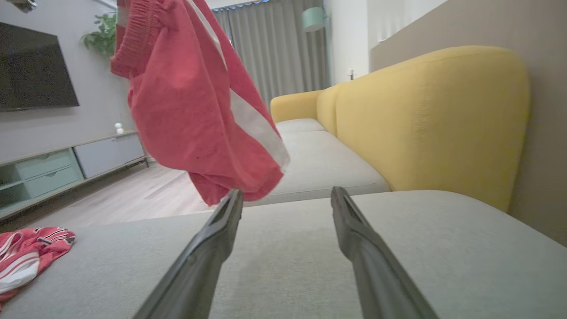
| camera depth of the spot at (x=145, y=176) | 2.46 m |
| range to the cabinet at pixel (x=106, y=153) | 2.27 m |
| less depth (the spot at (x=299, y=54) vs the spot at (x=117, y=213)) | the spot at (x=117, y=213) |
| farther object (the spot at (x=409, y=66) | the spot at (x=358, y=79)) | the spot at (x=358, y=79) |
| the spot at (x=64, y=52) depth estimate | 2.22 m |
